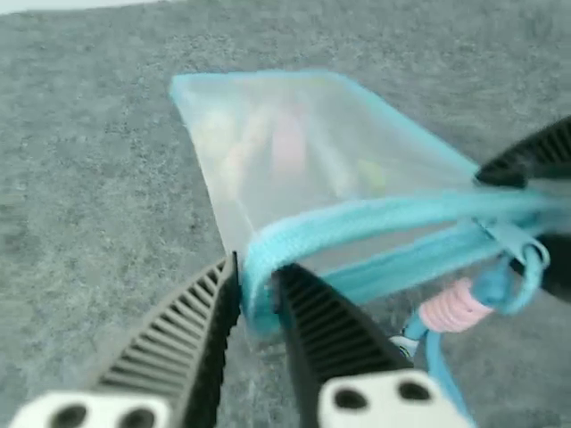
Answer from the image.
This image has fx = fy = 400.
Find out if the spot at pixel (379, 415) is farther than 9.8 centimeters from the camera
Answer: no
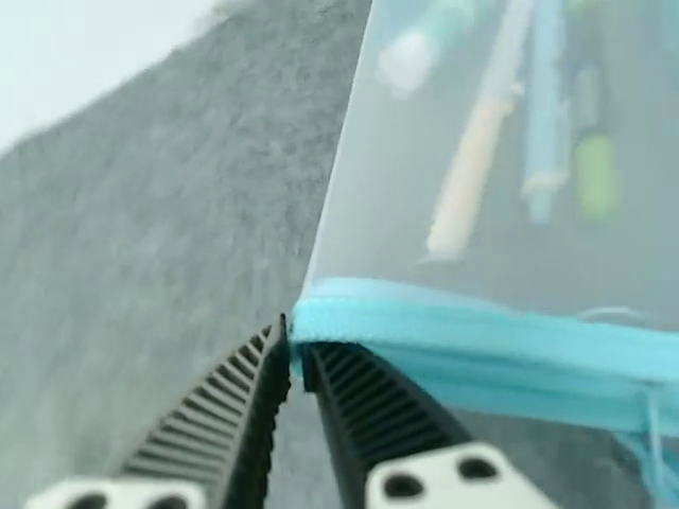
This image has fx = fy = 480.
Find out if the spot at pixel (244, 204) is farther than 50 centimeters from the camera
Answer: no
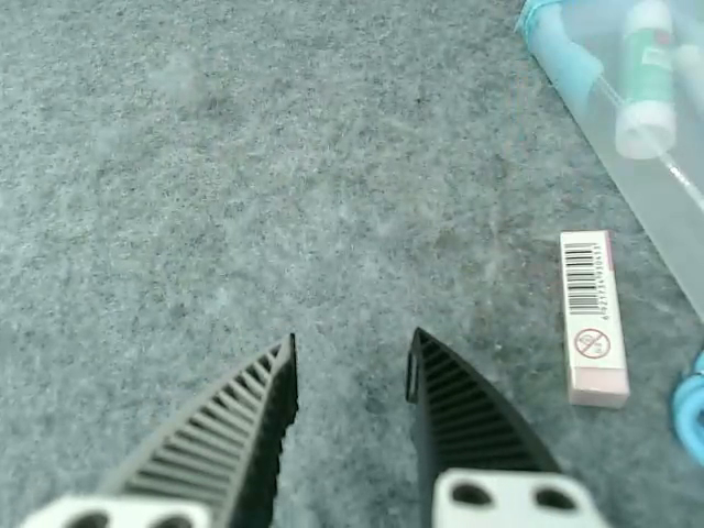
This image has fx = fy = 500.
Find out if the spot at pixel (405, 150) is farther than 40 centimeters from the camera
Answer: no
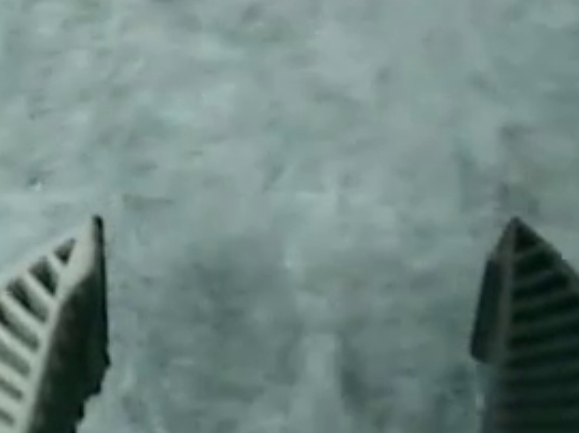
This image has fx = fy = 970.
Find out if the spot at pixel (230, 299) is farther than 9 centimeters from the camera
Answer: yes
